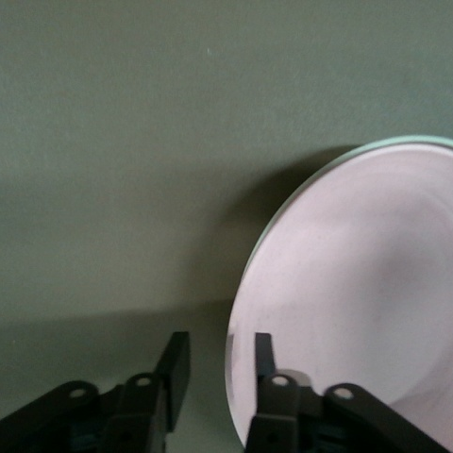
Q1. Project the fingertip-to-pale pink plate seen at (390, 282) vector onto the approach axis: how long is it?
A. 7.5 cm
B. 1.6 cm
C. 2.7 cm
D. 4.5 cm
A1. D. 4.5 cm

Q2. From the jaws, how far left or right is the pale pink plate?
A. 9.3 cm to the left
B. 9.3 cm to the right
A2. B. 9.3 cm to the right

Q3. How much do I need to move up or down, in my own frame, to center the gripper on the pale pink plate?
A. 2.9 cm up
B. 2.9 cm down
A3. A. 2.9 cm up

